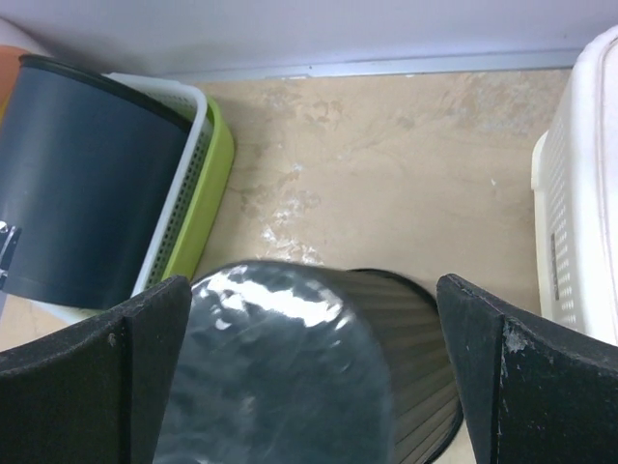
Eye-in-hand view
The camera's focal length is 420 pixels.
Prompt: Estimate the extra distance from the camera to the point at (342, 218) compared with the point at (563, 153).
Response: By about 23.8 cm.

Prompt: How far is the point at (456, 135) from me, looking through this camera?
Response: Approximately 51.5 cm.

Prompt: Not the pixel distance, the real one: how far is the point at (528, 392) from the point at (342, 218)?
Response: Around 46.9 cm.

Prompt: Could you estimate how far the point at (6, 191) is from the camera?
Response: Around 46.8 cm.

